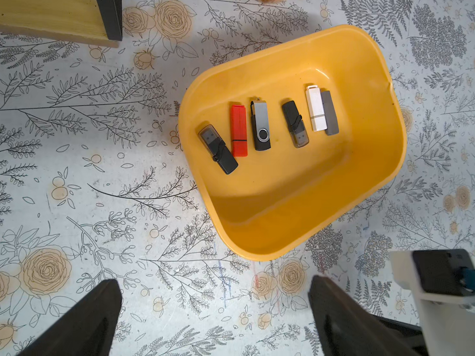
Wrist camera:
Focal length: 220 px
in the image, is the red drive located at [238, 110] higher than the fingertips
Yes.

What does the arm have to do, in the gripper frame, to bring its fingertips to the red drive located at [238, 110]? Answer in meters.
The fingertips will meet the red drive located at [238, 110] after a gripper-frame move of 0.032 meters right, 0.026 meters up and 0.184 meters forward.

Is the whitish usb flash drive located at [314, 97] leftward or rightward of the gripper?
The answer is right.

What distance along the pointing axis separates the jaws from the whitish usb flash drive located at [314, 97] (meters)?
0.223 meters from the fingertips.

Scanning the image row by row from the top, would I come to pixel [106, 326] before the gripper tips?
No.

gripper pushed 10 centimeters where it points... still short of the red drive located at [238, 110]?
Yes.

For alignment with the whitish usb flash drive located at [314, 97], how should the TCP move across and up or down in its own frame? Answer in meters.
The gripper should go 0.133 meters right and 0.032 meters up.

